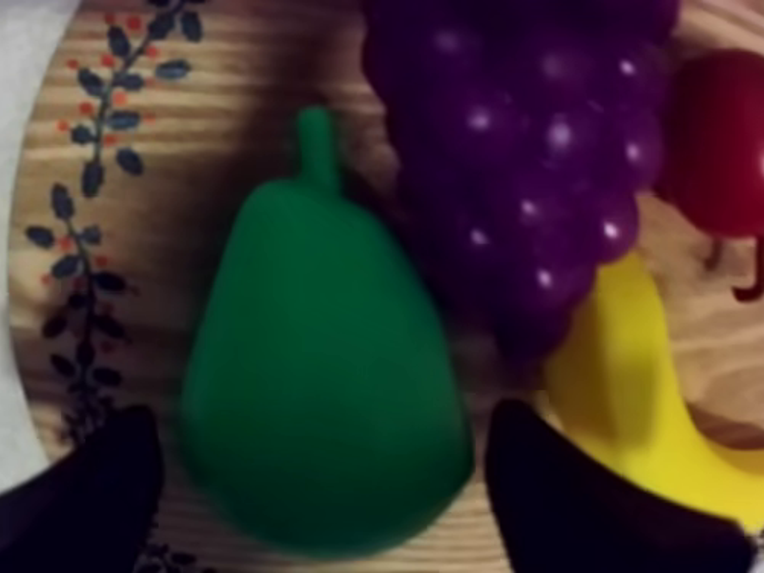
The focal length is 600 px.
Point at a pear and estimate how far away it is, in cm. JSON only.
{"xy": [321, 398], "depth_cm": 10.2}
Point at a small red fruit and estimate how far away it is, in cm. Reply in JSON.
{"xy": [740, 144], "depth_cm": 10.6}
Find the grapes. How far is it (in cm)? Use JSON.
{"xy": [520, 136], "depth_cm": 9.5}
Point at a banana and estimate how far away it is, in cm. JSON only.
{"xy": [641, 413], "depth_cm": 12.7}
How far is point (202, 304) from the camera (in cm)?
13.8
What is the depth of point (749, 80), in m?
0.10
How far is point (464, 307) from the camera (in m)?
0.11
